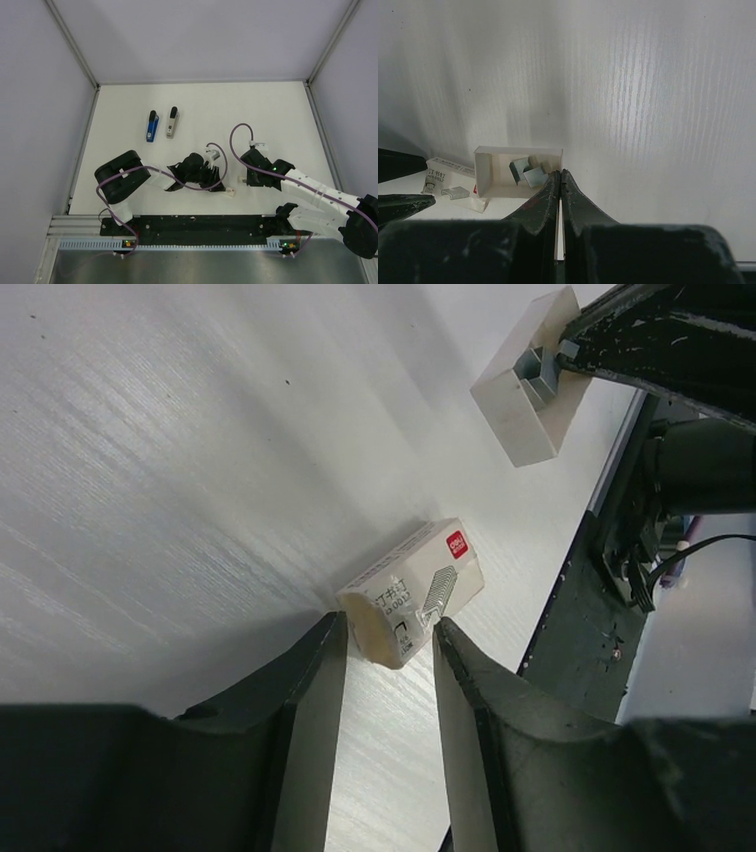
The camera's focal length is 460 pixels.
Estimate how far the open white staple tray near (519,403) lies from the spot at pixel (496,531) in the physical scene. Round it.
9 centimeters
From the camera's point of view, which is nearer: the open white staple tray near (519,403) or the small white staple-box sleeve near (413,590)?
the open white staple tray
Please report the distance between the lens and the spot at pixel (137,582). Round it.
11 centimeters
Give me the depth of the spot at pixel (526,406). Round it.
13 centimeters
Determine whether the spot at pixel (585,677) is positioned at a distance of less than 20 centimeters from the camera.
no
